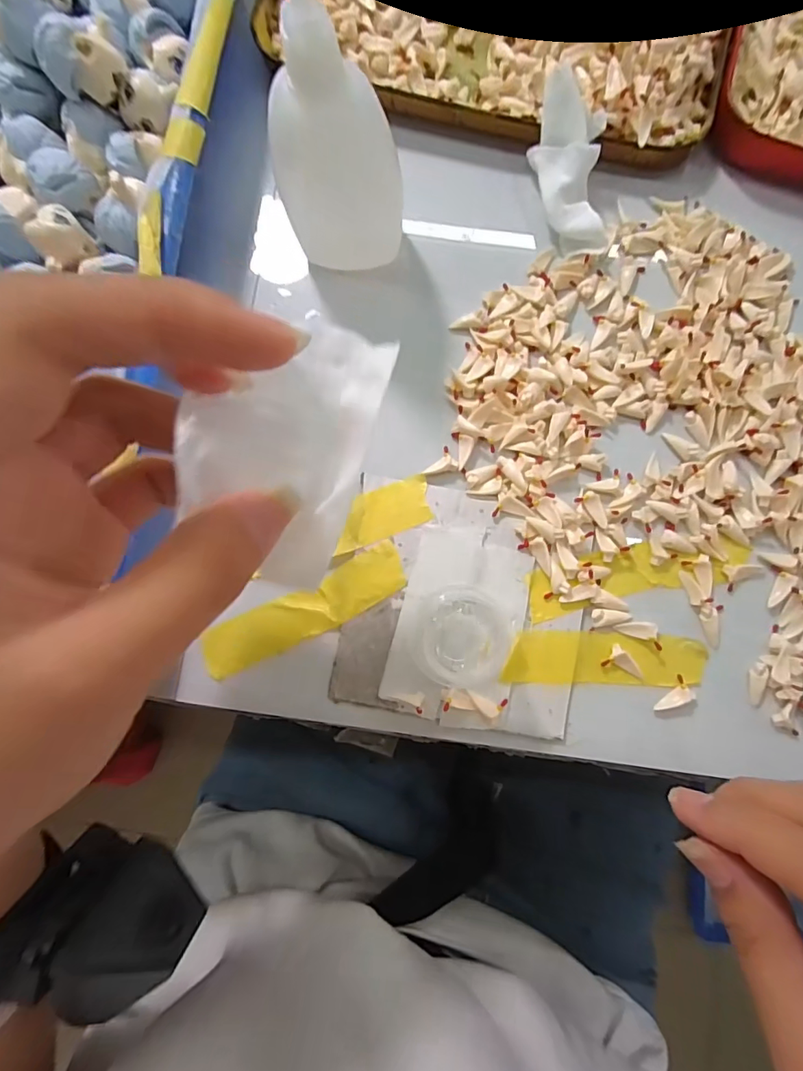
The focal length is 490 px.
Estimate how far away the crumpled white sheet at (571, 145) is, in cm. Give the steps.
Endpoints: (567, 64), (567, 251)
True size ~ 7.8 cm
Size in the image = 251 - 64 = 187 px
Distance from the camera = focal length * true size / size in the image = 490 * 7.8 / 187 = 20.4 cm
